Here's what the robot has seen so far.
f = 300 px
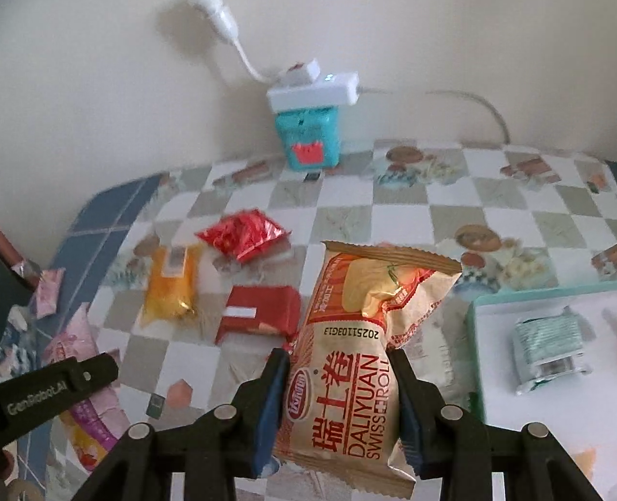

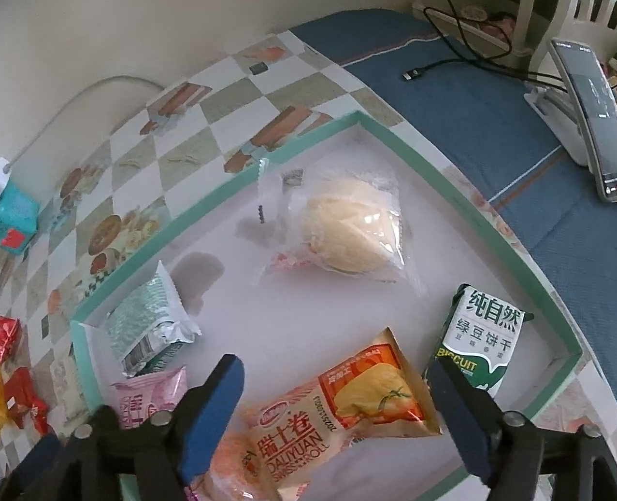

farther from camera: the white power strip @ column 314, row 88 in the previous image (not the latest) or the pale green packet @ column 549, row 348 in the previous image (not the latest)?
Depth comparison of the white power strip @ column 314, row 88 in the previous image (not the latest) and the pale green packet @ column 549, row 348 in the previous image (not the latest): the farther is the white power strip.

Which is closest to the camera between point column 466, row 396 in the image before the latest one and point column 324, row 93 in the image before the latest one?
Looking at point column 466, row 396 in the image before the latest one and point column 324, row 93 in the image before the latest one, the camera sits closer to point column 466, row 396 in the image before the latest one.

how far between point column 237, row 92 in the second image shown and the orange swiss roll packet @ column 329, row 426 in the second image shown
Straight-line distance, point column 237, row 92 in the second image shown to the orange swiss roll packet @ column 329, row 426 in the second image shown: 0.326m.

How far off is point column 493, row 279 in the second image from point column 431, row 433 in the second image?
The direct distance between point column 431, row 433 in the second image and point column 493, row 279 in the second image works out to 0.105m.

